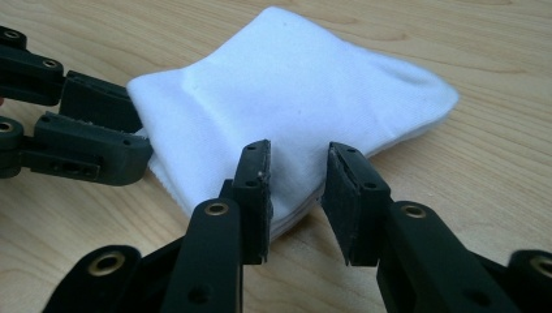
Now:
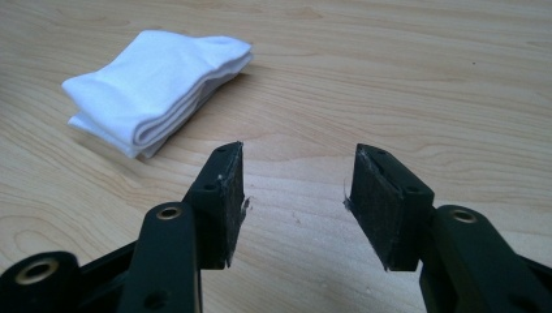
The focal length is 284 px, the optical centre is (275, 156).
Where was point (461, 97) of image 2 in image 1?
out of view
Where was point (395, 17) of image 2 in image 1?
out of view
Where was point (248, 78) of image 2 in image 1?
hidden
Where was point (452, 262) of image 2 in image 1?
on the gripper
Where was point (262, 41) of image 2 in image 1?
[420, 34]
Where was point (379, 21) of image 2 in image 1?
out of view
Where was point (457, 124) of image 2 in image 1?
out of view
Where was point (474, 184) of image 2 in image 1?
out of view
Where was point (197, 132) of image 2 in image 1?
hidden
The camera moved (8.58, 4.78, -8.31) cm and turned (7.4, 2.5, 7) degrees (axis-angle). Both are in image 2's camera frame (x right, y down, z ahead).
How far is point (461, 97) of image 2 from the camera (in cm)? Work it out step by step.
In image 1: out of view, so can't triangulate
Estimated depth ≈ 19.5 cm
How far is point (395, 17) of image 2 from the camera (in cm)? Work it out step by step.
In image 1: out of view, so can't triangulate
Estimated depth ≈ 26.7 cm
